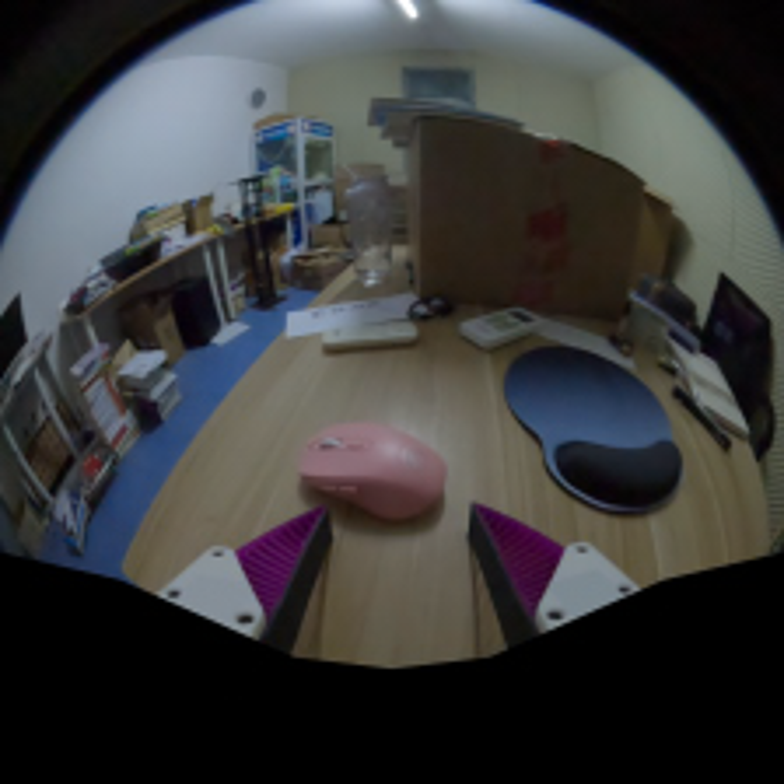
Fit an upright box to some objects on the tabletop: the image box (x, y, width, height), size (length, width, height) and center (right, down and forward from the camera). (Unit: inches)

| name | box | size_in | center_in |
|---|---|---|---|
| pink computer mouse | [301, 424, 147, 98] | [4.0, 2.3, 1.4] | [-0.6, 2.2, 8.4] |

